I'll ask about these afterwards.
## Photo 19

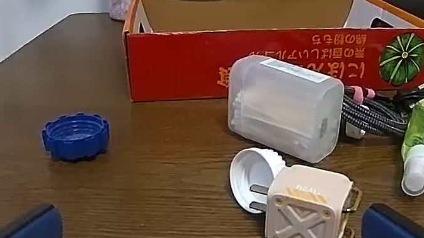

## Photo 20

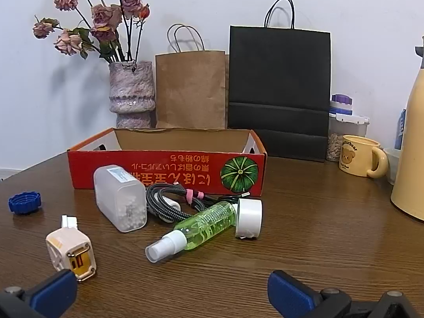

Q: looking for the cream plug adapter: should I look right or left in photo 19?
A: right
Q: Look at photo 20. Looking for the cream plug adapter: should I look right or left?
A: left
